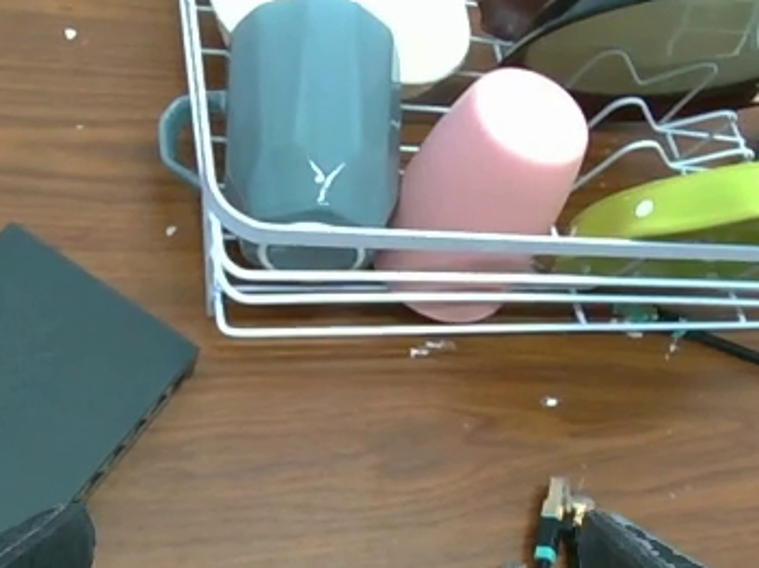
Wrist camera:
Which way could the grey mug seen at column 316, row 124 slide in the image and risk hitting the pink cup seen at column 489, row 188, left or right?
right
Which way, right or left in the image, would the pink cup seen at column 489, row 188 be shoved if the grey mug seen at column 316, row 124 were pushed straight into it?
right
